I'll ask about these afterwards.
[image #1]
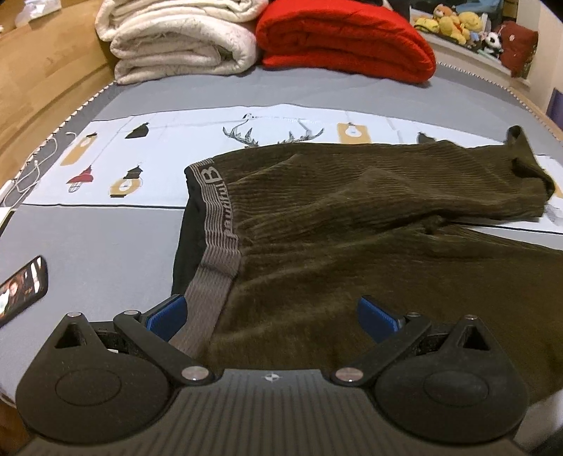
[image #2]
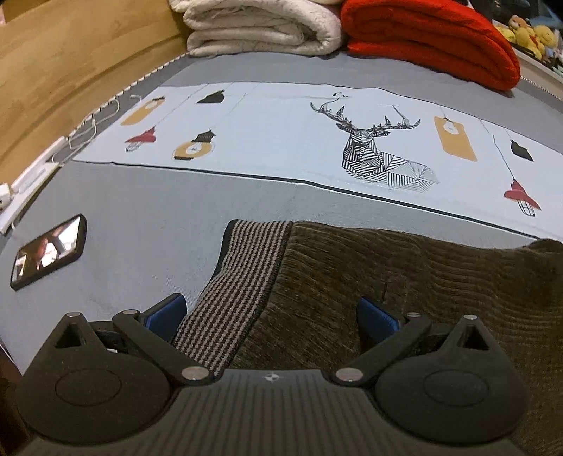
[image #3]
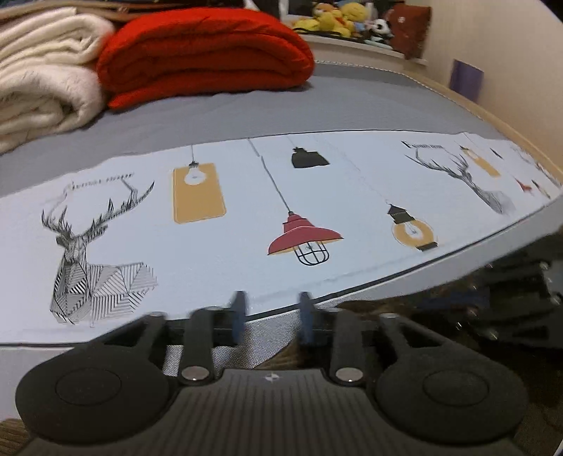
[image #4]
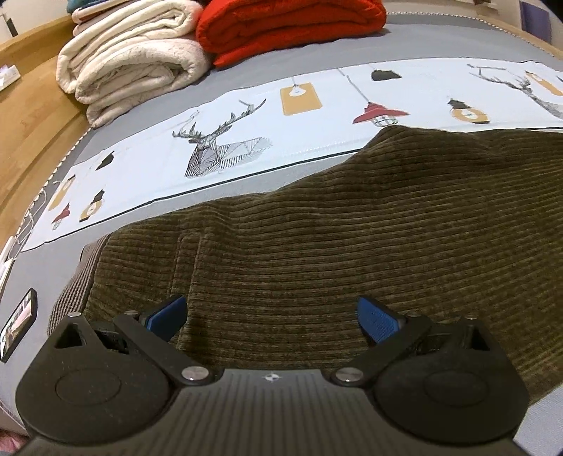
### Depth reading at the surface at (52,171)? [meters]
0.665

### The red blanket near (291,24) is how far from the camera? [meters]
0.593

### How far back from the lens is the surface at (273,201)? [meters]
0.217

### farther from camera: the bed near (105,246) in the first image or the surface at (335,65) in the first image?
surface at (335,65) in the first image

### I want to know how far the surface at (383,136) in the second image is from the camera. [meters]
0.333

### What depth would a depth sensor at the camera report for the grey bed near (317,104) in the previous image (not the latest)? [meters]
0.580

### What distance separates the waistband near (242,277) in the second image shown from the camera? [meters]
0.149

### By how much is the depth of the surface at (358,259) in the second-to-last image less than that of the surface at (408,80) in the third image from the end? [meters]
0.235

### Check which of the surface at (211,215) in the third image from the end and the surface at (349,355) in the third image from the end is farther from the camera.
surface at (211,215) in the third image from the end

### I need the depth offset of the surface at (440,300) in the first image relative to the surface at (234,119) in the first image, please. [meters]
-0.257

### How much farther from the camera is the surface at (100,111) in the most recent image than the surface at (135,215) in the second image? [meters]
0.481

